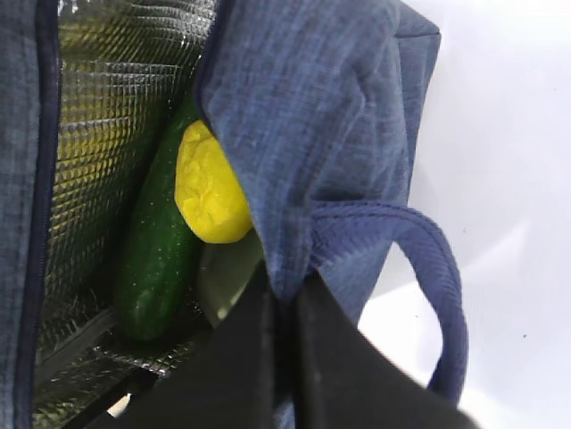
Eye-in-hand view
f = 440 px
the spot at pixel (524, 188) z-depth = 23.1 cm
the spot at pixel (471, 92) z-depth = 24.4 cm
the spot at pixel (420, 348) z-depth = 26.5 cm
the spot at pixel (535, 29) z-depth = 22.5 cm
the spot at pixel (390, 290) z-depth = 27.4 cm
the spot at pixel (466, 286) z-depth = 24.8 cm
